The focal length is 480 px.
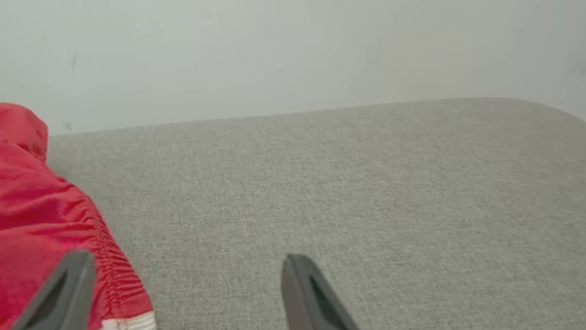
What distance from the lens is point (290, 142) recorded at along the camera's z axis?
1.215 ft

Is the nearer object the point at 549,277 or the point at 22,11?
the point at 549,277

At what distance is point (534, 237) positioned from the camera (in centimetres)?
28.1

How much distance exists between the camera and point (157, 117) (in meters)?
0.671

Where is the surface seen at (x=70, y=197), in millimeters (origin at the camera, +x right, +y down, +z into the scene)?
(-93, 12, 188)

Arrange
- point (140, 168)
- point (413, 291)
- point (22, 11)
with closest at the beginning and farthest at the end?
point (413, 291)
point (140, 168)
point (22, 11)

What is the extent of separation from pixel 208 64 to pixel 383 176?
0.406 meters

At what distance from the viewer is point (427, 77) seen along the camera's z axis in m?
0.759

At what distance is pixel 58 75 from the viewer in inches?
24.34

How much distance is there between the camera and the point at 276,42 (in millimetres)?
678

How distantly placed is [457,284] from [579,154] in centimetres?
20.0

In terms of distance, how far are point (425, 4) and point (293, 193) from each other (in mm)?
502

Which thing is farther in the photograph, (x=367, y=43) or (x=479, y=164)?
(x=367, y=43)

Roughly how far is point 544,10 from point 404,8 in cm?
20.4

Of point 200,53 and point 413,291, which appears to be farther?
point 200,53

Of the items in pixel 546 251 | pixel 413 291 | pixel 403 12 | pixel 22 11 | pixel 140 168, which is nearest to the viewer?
pixel 413 291

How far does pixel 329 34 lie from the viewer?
2.275ft

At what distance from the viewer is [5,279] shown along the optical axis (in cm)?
16.9

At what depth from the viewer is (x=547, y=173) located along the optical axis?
13.76 inches

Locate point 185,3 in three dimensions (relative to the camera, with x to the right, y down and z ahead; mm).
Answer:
(-139, -205, 628)

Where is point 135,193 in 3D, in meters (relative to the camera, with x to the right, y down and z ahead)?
(-0.096, 0.016, 0.283)

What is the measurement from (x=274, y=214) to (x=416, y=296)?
0.286 feet

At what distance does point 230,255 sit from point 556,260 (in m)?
0.163
